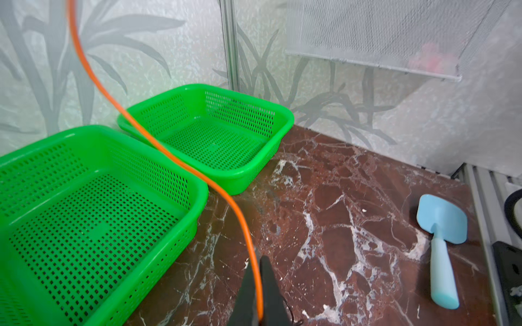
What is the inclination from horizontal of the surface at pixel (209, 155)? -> 1°
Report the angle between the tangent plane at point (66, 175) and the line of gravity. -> 13°
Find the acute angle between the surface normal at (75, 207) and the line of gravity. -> 2°
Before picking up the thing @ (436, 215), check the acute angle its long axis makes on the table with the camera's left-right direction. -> 53°
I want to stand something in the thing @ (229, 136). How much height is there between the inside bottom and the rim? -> 0.091 meters
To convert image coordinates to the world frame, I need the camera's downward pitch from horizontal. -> 42°
